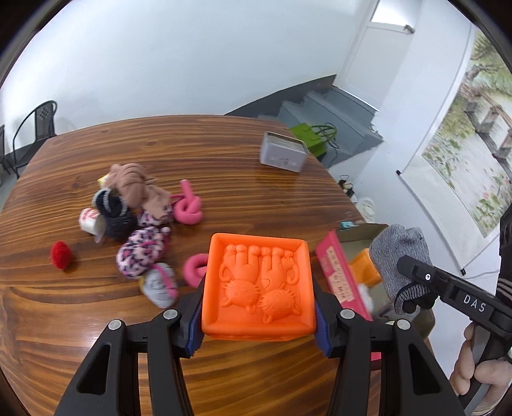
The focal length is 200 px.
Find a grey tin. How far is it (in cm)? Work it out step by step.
Location: (283, 152)
Endpoints: (260, 146), (306, 158)
Apparent span = sqrt((306 - 260)**2 + (158 - 146)**2) = 48 px
True span ~ 11.5 cm
Distance = focal length * true span / apparent span = 200 * 11.5 / 48 = 47.9 cm
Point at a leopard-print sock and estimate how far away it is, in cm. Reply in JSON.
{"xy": [142, 253], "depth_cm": 20.0}
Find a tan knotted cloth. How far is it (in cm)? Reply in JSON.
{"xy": [134, 182], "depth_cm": 23.4}
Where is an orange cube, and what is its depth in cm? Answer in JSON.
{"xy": [258, 284], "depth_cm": 9.2}
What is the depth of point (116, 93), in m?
1.111
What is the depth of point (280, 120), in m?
1.760
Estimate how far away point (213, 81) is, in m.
1.366
